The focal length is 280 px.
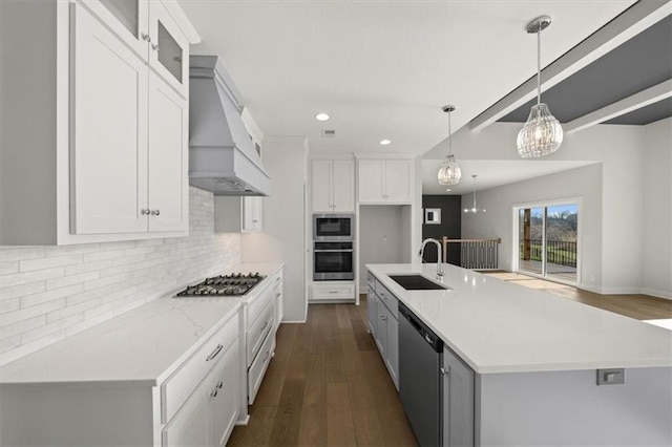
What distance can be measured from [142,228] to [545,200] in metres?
8.07

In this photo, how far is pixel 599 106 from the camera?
4348 mm

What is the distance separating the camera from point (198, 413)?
1.27 meters

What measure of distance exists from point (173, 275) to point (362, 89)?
2195 millimetres

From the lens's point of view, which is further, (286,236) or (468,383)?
(286,236)

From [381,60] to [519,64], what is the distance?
1.05m

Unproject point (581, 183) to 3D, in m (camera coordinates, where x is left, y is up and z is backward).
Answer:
(-5.08, 0.84, -5.86)

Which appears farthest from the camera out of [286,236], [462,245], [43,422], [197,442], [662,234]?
[462,245]

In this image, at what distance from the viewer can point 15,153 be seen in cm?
88

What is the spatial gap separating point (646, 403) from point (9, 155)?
8.03 feet

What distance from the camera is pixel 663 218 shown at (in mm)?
5082

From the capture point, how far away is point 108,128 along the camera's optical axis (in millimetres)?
1036

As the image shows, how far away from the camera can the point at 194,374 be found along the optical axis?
1224 millimetres

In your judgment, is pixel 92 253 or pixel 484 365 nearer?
pixel 484 365

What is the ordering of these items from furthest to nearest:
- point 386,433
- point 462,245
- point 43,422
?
point 462,245 > point 386,433 > point 43,422

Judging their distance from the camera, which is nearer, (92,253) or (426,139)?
(92,253)

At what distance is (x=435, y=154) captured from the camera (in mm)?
5230

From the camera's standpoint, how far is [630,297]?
515 cm

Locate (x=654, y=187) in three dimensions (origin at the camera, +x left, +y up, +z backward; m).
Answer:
(-5.88, 0.67, -5.21)

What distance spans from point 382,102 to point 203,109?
1683 millimetres

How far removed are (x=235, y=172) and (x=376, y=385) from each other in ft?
6.85

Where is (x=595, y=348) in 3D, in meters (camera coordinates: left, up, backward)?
(-1.03, -0.50, -1.12)

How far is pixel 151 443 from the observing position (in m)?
0.95
